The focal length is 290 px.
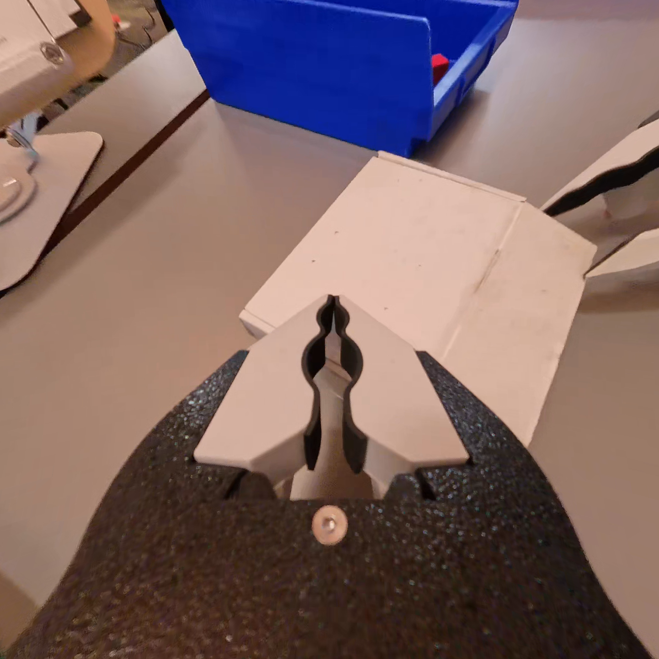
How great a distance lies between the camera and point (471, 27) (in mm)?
310

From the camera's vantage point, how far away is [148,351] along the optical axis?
0.214 metres

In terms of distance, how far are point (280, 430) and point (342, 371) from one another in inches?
2.70

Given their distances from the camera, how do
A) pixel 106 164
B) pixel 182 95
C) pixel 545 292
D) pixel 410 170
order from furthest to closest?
pixel 182 95 → pixel 106 164 → pixel 410 170 → pixel 545 292

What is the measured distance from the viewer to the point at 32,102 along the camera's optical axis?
212 mm

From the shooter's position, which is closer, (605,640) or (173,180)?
(605,640)

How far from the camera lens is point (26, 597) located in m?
0.154

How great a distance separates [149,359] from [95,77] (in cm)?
266.9

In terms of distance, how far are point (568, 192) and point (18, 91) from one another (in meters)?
0.369

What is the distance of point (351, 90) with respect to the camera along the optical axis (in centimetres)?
24.8

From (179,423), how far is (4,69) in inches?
11.32

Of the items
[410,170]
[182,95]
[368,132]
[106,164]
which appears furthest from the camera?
[182,95]

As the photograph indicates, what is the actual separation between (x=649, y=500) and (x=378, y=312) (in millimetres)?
171

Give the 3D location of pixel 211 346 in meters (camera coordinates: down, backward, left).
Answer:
(0.013, -0.210, 0.086)

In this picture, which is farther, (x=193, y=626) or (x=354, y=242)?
(x=354, y=242)

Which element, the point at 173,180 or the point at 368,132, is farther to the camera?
the point at 173,180

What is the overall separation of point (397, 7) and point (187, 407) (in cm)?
48.8

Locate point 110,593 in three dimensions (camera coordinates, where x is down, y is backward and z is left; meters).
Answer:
(0.039, -0.043, 0.032)

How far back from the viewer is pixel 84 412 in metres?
0.197

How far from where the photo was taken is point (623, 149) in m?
0.165

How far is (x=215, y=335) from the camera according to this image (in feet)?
0.704

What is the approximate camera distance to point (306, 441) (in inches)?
2.78

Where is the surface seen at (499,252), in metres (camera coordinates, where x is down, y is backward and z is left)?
(-0.043, -0.160, -0.095)
